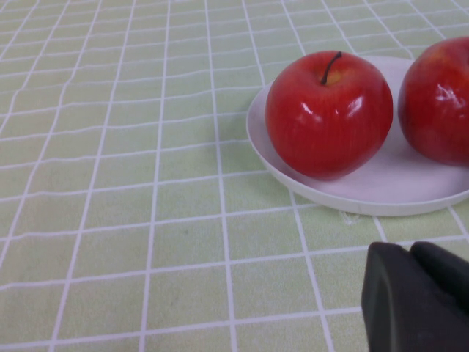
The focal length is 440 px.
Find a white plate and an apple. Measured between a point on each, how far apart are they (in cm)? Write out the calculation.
White plate: at (381, 193), depth: about 29.6 cm
Apple: at (329, 113), depth: about 26.2 cm
Offset across the image: about 6.4 cm
Depth offset = 29.6 - 26.2 = 3.4 cm
Distance = sqrt(offset across the image^2 + depth offset^2) = sqrt(6.4^2 + 3.4^2) = 7.2 cm
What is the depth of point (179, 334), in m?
0.237
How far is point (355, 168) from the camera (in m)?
0.288
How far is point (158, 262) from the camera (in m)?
0.274
